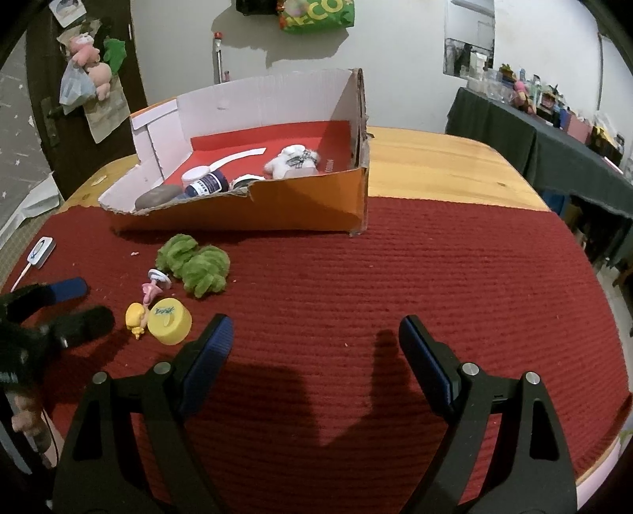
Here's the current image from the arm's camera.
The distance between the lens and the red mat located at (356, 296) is 15.2 centimeters.
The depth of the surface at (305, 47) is 85.3 centimeters.
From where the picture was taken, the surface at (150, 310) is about 13.2 centimeters away.
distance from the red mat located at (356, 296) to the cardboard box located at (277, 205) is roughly 8.0 centimeters
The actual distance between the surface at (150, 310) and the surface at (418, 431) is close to 17.5 centimeters.
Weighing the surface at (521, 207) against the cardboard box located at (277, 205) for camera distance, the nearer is the cardboard box located at (277, 205).
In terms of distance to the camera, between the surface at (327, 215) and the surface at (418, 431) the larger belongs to the surface at (327, 215).
